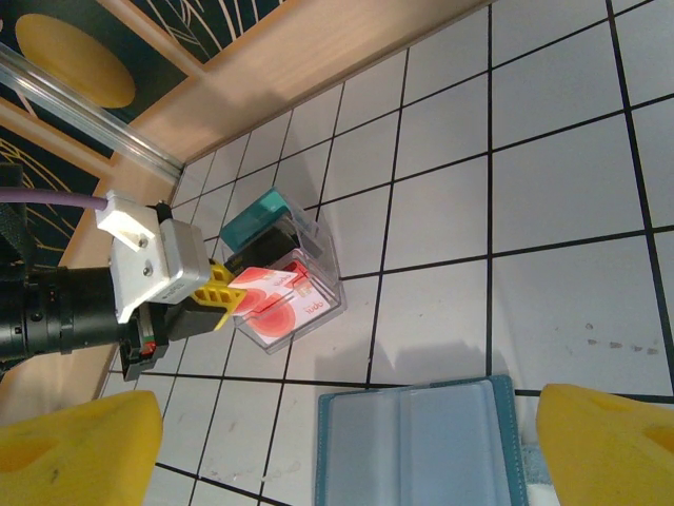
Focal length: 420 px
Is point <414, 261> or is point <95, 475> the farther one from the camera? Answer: Point <414, 261>
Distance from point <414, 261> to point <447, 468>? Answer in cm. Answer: 16.3 centimeters
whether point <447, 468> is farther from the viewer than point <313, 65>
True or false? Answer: False
